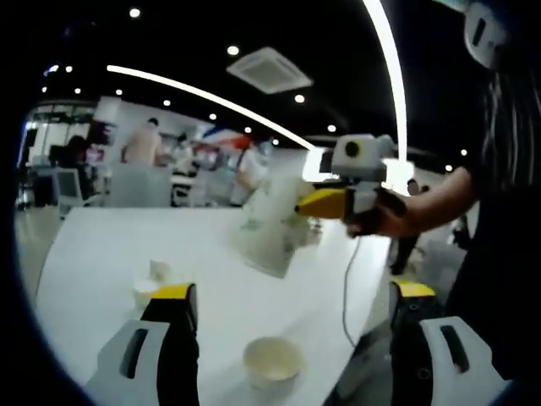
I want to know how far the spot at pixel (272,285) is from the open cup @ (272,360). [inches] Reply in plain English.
~13.2 in
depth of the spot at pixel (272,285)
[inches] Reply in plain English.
About 19.4 in from the camera.
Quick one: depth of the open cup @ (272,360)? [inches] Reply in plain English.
About 6.4 in.
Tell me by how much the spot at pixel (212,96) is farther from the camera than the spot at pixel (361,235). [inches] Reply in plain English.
106.2 in, approximately.
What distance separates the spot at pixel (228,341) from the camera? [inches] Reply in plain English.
I'd estimate 9.9 in.
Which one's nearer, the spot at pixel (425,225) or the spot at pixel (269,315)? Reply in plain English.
It's the spot at pixel (425,225).
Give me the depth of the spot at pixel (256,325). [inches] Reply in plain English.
Roughly 12.5 in from the viewpoint.
